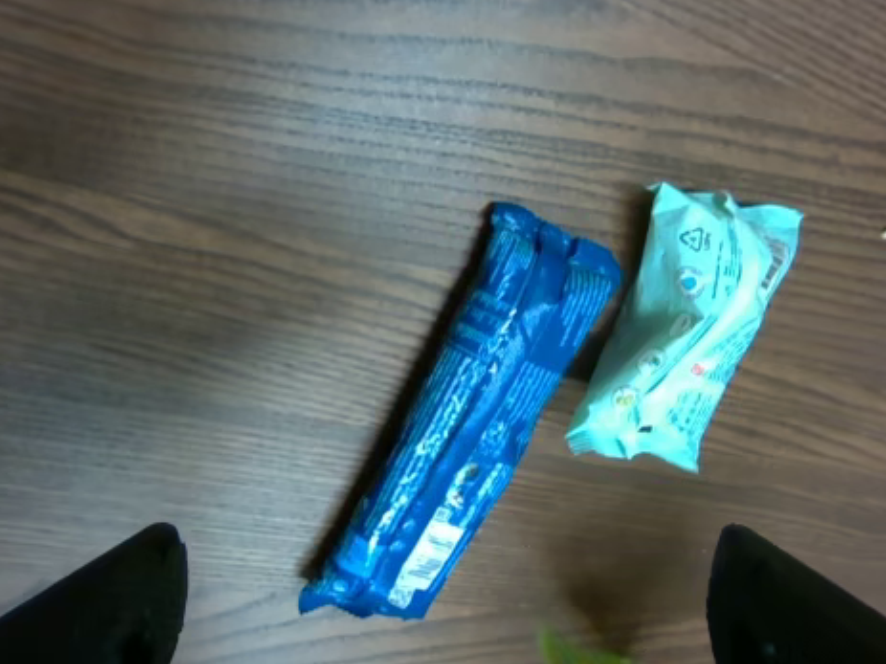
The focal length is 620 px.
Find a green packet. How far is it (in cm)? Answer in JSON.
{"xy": [718, 245], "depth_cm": 24.4}
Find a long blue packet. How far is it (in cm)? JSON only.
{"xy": [548, 274], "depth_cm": 24.4}
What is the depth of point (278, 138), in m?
0.222
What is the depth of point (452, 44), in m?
0.228
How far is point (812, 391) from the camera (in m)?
0.335
